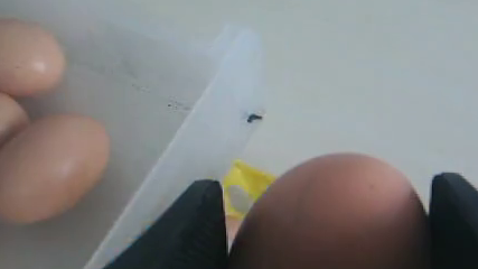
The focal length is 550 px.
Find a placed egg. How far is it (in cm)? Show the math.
Pixel: (53, 164)
Edges: (15, 138), (78, 201)
Span in pixels = sqrt((78 - 15)**2 + (201 - 138)**2) = 89 px
Real span ~ 4.0 cm
Depth = focal length * real span / span in pixels = 550 * 4.0 / 89 = 24.7 cm
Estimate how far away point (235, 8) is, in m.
0.366
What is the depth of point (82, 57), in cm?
32.8
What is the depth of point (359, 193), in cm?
10.6
